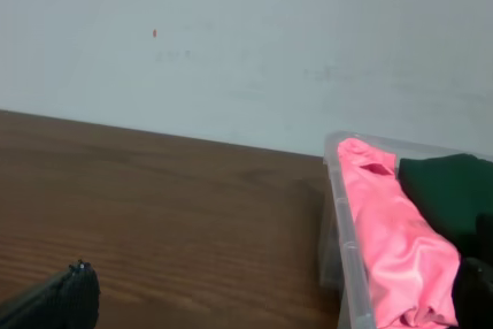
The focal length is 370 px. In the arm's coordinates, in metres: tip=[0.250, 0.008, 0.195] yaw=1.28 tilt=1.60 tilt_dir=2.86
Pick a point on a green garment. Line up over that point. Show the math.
Green garment: pixel (457, 186)
Going straight down, the gripper lands: below the image
Offset right in the image ≈ 0.180 m
Offset up in the image ≈ 0.211 m
Image right, in the arm's axes = (cos(yaw), sin(yaw)) = (cos(1.28), sin(1.28)) = (0.287, 0.958)
Image up, in the arm's axes = (-sin(yaw), cos(yaw)) = (-0.958, 0.287)
Move = offset right × image right + offset up × image up = 0.180 × (0.287, 0.958) + 0.211 × (-0.958, 0.287) = (-0.150, 0.233) m
Target = tip + move = (0.250, 0.008) + (-0.150, 0.233) = (0.100, 0.241) m
Length of the move = √((-0.150)² + 0.233²) = 0.277 m
Lined up before moving (within 0.02 m)? 0.277 ≥ 0.02, so no
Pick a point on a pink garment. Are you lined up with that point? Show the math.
Pink garment: pixel (411, 258)
Going straight down, the gripper lands: below the image
Offset right in the image ≈ 0.118 m
Offset up in the image ≈ 0.133 m
Image right, in the arm's axes = (cos(yaw), sin(yaw)) = (cos(1.28), sin(1.28)) = (0.287, 0.958)
Image up, in the arm's axes = (-sin(yaw), cos(yaw)) = (-0.958, 0.287)
Move = offset right × image right + offset up × image up = 0.118 × (0.287, 0.958) + 0.133 × (-0.958, 0.287) = (-0.094, 0.151) m
Target = tip + move = (0.250, 0.008) + (-0.094, 0.151) = (0.156, 0.159) m
Length of the move = √((-0.094)² + 0.151²) = 0.178 m
Lined up (within 0.02 m)? 0.178 ≥ 0.02, so no
